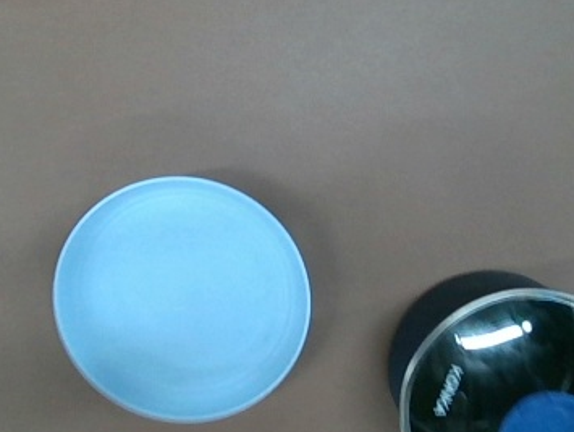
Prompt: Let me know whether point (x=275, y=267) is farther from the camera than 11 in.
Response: yes

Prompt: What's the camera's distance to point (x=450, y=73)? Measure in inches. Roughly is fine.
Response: Roughly 19 in from the viewpoint.

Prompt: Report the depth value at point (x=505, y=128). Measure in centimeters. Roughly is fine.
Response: About 49 cm from the camera.

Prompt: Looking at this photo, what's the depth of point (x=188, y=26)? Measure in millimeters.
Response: Close to 474 mm.

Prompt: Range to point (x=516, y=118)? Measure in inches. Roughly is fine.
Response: Around 19 in.

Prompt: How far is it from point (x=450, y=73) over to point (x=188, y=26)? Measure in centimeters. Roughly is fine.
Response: ~20 cm

